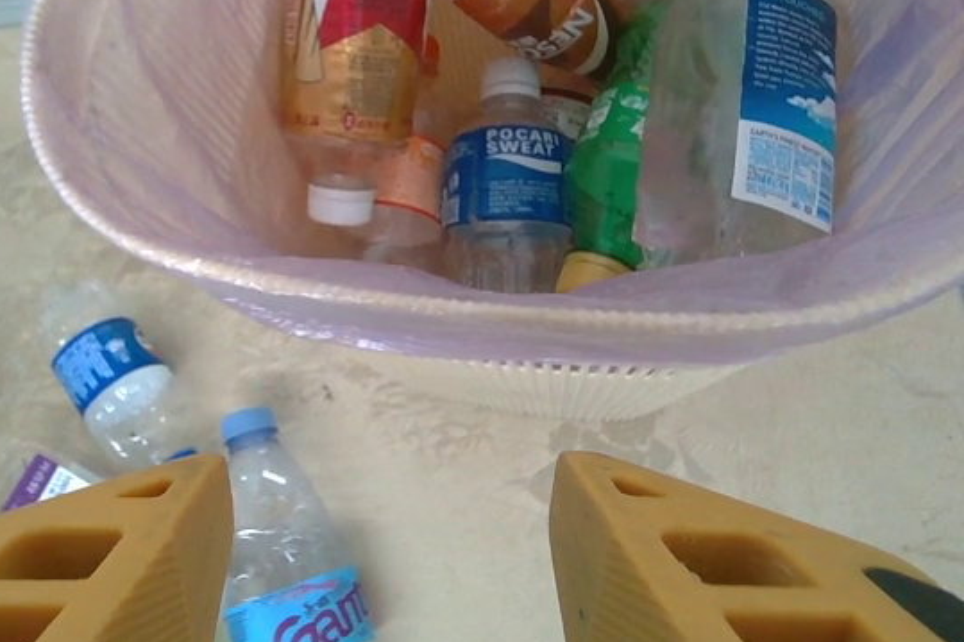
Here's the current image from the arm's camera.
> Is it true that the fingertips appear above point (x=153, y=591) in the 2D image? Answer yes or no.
Yes.
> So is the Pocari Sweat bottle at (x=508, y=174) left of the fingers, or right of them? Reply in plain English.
To bring the tool in line with the Pocari Sweat bottle at (x=508, y=174), nudge it right.
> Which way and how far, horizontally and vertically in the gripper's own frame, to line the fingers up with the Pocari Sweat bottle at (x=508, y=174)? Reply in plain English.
To line the gripper up with the Pocari Sweat bottle at (x=508, y=174) in its own frame, it should move 5.2 centimeters right and 4.8 centimeters down.
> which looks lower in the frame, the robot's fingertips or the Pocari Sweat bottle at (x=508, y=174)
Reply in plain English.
The robot's fingertips are lower in the frame.
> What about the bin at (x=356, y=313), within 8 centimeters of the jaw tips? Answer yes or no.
Yes.
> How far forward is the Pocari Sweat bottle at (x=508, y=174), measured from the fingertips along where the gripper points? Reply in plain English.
Measured along the approach axis, the fingertips are short of the Pocari Sweat bottle at (x=508, y=174) by 23.0 centimeters.
